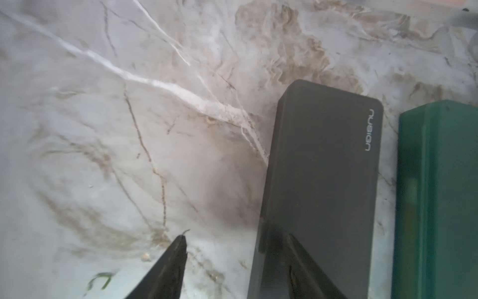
Suppose the green case located at <430, 196> moved straight down the image without any sideways drift. Would it end up in the right half of the frame? yes
Which border of the frame, right or left, lies furthest from the green case located at <430, 196>? left
